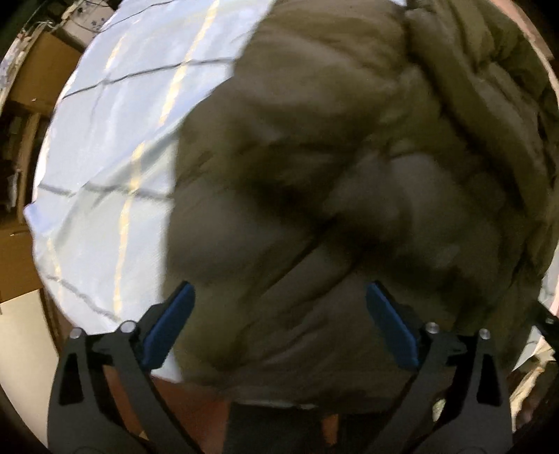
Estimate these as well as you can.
How do the spot at <219, 201> and the spot at <213, 81> compare, which is closer to the camera? Use a full sentence. -> In the comparison between the spot at <219, 201> and the spot at <213, 81>, the closer to the camera is the spot at <219, 201>.
Less than 39 cm from the camera: is that where the spot at <159, 209> is? Return a boolean. -> True
Find the distance between the spot at <351, 301> and the spot at <252, 187>. Use cm. Use a full sentence. -> The vector from the spot at <351, 301> to the spot at <252, 187> has a length of 11.0 cm.
What's the distance from my viewpoint to the spot at <351, 301>, in cm? Use a full sentence. -> The estimated depth of the spot at <351, 301> from the camera is 14.7 cm.
Please report the distance between the lens and the spot at <288, 240>. Use cm. Use a full sentence. -> The distance from the camera to the spot at <288, 240> is 14.4 cm.
What's the 3D distance the spot at <213, 81> to the spot at <159, 209>, in cm? Use a full sentence. -> The real-world distance between the spot at <213, 81> and the spot at <159, 209> is approximately 13.8 cm.
